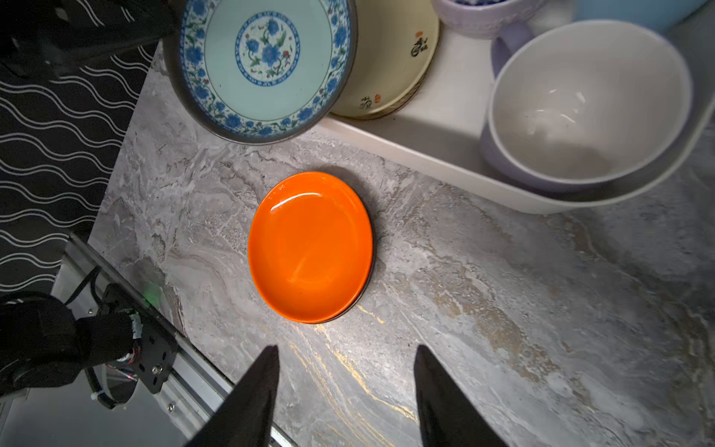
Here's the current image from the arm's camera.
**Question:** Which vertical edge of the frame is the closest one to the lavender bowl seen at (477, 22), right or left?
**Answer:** right

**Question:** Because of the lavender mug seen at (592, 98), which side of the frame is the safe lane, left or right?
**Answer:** left

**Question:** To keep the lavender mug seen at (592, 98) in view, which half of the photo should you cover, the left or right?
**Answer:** left

